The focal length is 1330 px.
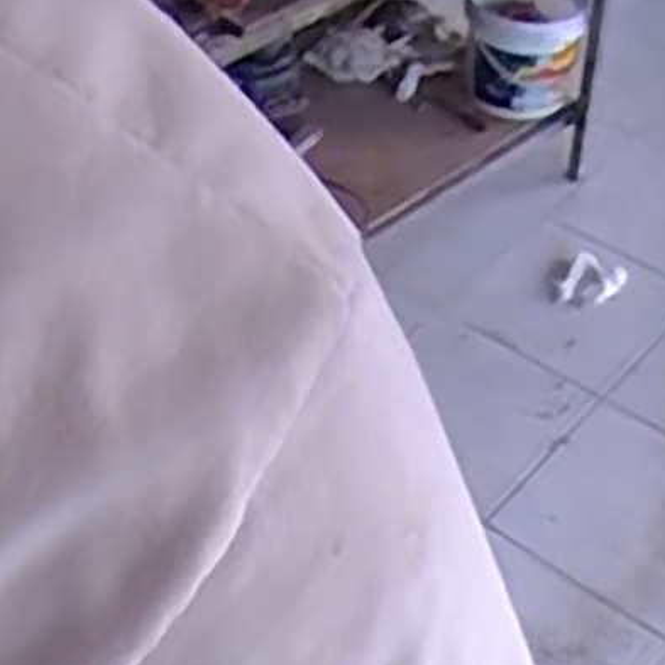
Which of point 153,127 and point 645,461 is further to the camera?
point 645,461

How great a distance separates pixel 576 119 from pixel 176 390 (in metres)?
2.083

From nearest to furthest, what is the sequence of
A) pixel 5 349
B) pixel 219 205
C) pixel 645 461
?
pixel 5 349, pixel 219 205, pixel 645 461

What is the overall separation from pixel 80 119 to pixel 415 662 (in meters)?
0.104

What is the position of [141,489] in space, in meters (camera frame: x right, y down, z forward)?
(-0.026, 0.021, 0.181)

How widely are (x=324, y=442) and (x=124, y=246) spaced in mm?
43

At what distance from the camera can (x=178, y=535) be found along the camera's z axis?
0.184m

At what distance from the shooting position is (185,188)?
7.56 inches

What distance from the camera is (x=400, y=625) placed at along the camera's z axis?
0.711 feet

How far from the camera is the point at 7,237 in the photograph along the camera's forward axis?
17.6cm

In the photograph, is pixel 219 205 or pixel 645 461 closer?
pixel 219 205

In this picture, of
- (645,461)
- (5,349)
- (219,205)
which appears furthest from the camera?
(645,461)

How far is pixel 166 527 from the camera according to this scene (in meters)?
0.184

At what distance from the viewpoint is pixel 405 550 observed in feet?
0.703

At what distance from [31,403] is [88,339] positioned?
0.038ft

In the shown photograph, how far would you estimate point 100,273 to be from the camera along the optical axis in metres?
0.182

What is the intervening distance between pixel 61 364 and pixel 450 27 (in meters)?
2.209

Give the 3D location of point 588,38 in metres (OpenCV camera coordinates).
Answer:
(0.408, -0.470, 2.114)

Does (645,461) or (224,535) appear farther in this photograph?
(645,461)

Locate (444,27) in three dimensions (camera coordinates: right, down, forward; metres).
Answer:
(0.195, -0.532, 2.311)

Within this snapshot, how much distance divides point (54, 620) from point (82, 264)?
0.163ft

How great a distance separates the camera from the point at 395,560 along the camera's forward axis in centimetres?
21.2

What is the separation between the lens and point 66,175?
0.182 metres
